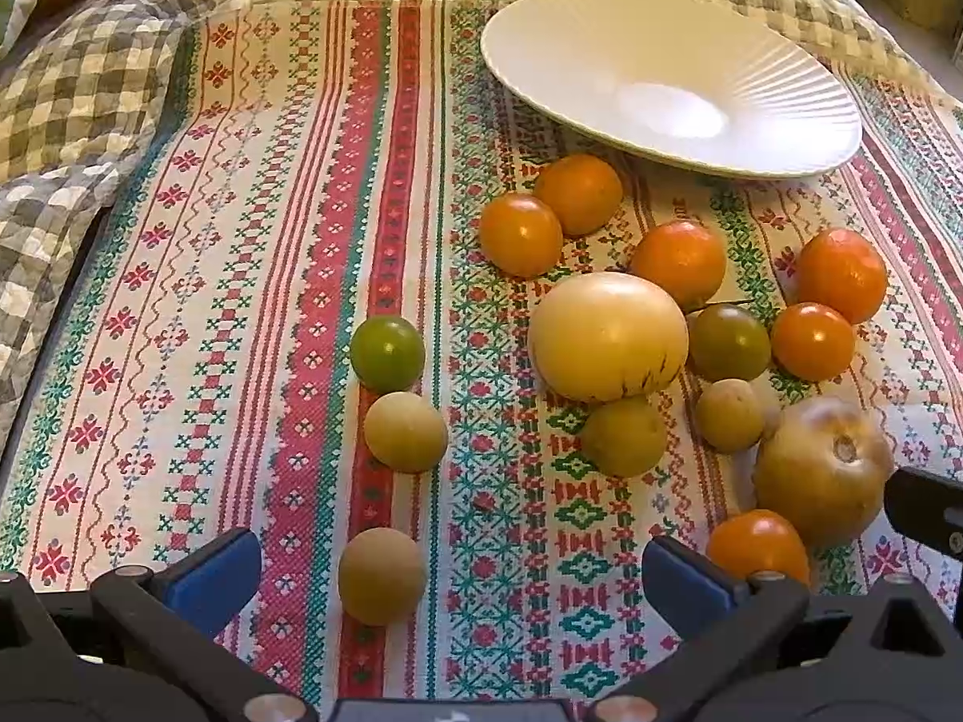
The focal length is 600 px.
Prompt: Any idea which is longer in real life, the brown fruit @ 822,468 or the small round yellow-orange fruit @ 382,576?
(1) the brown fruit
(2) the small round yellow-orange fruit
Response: 1

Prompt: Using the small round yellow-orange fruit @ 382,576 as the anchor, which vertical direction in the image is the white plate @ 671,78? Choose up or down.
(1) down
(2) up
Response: 2

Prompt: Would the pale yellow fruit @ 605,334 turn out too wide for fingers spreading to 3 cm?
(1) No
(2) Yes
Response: 2

